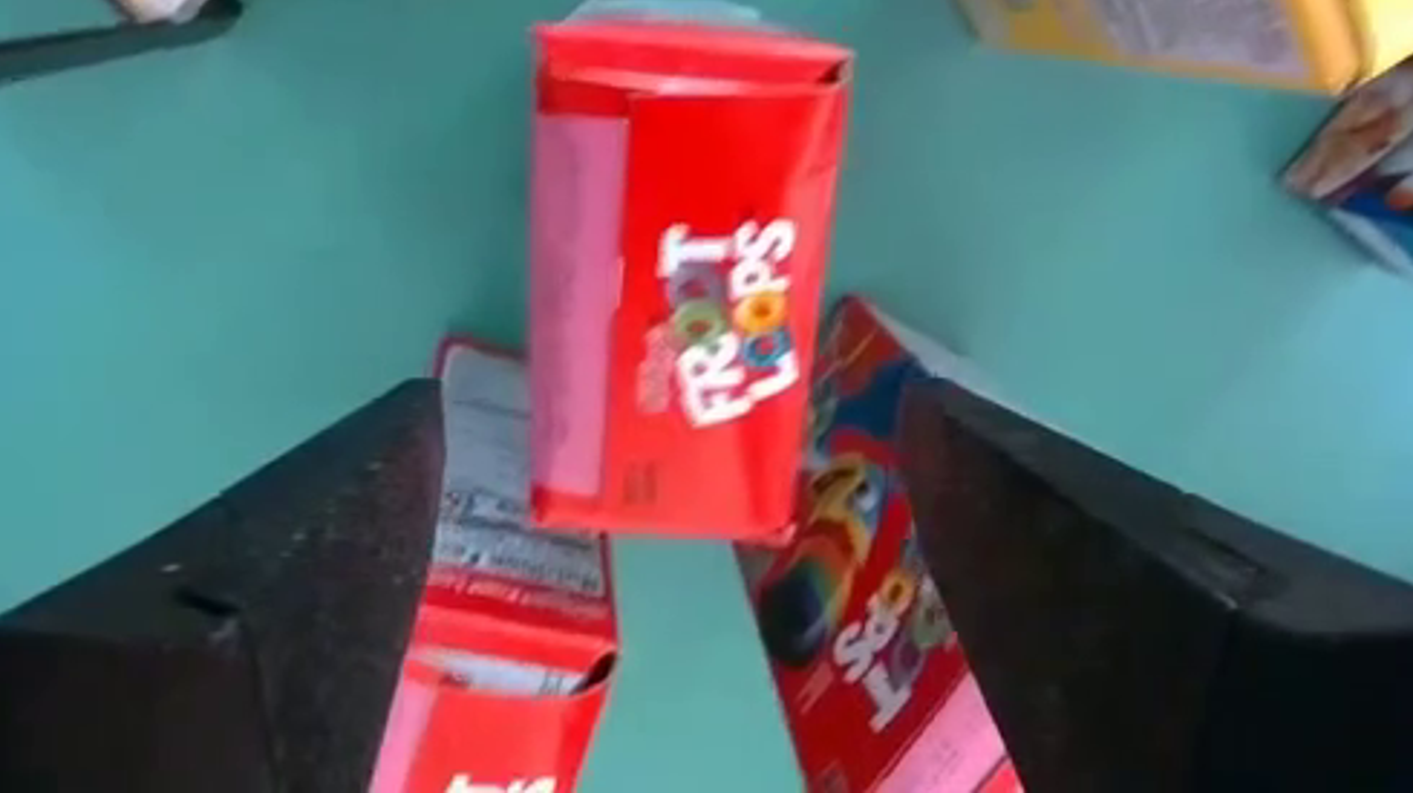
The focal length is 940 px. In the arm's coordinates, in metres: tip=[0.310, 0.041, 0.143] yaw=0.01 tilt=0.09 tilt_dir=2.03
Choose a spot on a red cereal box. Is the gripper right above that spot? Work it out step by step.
Red cereal box: pixel (684, 269)
Going straight down, the gripper lands at: (687, 345)
Gap right in the picture ≈ -0.001 m
Gap up in the picture ≈ 0.012 m
Picture right, in the arm's axes = (cos(yaw), sin(yaw)) = (cos(0.01), sin(0.01)) = (1.000, 0.010)
Picture up, in the arm's axes = (-sin(yaw), cos(yaw)) = (-0.010, 1.000)
Move = gap right × picture right + gap up × picture up = -0.001 × (1.000, 0.010) + 0.012 × (-0.010, 1.000) = (-0.001, 0.012) m
New position = tip + move = (0.310, 0.041) + (-0.001, 0.012) = (0.309, 0.053) m
Distance to move = √((-0.001)² + 0.012²) = 0.012 m
Lined up (within 0.02 m)? 0.012 < 0.02, so yes
